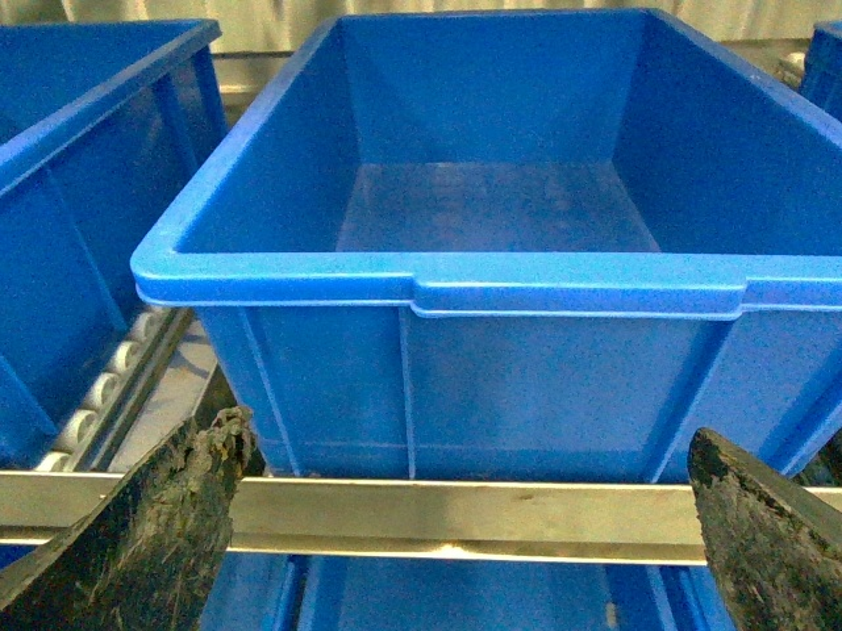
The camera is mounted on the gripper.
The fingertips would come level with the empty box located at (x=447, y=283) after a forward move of 0.092m.
